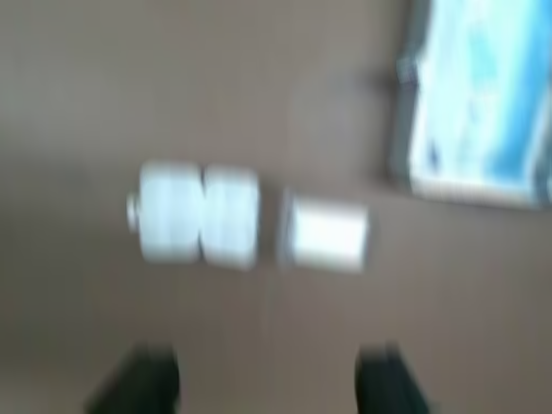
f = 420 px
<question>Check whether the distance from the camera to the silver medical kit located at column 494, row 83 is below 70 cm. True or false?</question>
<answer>True</answer>
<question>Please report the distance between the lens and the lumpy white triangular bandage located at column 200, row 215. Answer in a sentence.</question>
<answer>In this image, the depth of the lumpy white triangular bandage located at column 200, row 215 is roughly 56.6 cm.</answer>
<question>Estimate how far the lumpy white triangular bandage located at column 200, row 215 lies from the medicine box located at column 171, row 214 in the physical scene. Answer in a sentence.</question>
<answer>The medicine box located at column 171, row 214 and the lumpy white triangular bandage located at column 200, row 215 sit about 3.8 cm from each other.</answer>
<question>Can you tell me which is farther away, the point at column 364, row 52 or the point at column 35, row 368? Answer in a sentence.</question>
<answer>Between the point at column 364, row 52 and the point at column 35, row 368, the object deeper in the scene is the point at column 35, row 368.</answer>
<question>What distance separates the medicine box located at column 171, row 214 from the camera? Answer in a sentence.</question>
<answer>By my estimate, the medicine box located at column 171, row 214 is 56.4 cm from the camera.</answer>
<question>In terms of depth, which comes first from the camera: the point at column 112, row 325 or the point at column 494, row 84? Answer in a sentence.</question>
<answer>Checking the point at column 112, row 325 against the point at column 494, row 84, the one with less depth is the point at column 494, row 84.</answer>
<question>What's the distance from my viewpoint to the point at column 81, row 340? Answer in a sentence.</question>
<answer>The image puts the point at column 81, row 340 at a depth of 61.7 cm.</answer>
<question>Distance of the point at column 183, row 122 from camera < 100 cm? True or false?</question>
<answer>True</answer>
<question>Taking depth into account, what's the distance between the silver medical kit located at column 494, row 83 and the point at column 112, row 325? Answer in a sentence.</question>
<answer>From the silver medical kit located at column 494, row 83 to the point at column 112, row 325 it is 58.4 cm.</answer>
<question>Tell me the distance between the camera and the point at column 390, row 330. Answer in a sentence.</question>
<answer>The point at column 390, row 330 sits 58.5 cm from the camera.</answer>
